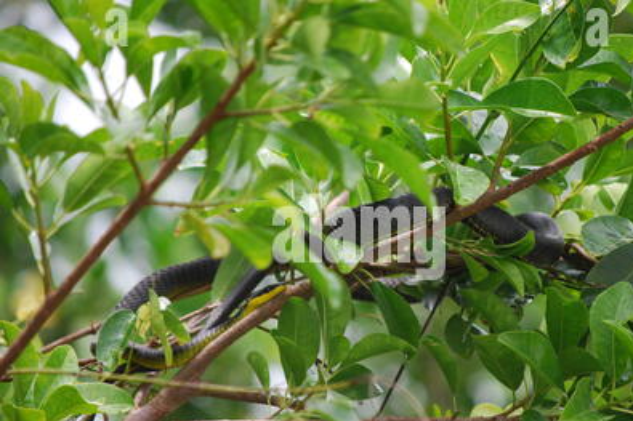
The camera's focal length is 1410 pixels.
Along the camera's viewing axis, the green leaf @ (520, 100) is 123.7 centimetres out.
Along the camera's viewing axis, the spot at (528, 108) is 123.5 centimetres out.
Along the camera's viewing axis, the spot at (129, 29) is 101.8 centimetres out.
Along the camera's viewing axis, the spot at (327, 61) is 95.0 centimetres out.
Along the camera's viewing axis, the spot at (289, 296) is 127.4 centimetres out.
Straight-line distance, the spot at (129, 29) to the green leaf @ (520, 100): 37.8 centimetres.
